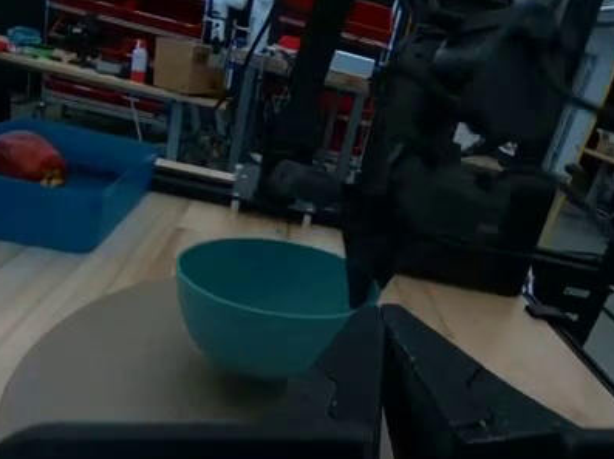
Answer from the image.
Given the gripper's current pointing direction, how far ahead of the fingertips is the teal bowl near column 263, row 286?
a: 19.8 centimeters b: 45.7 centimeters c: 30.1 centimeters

c: 30.1 centimeters

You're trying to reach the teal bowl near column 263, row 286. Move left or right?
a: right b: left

b: left

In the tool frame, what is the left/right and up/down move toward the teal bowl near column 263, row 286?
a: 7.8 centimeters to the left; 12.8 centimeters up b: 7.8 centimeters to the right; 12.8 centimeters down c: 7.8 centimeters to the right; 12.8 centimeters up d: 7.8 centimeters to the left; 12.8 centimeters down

d: 7.8 centimeters to the left; 12.8 centimeters down

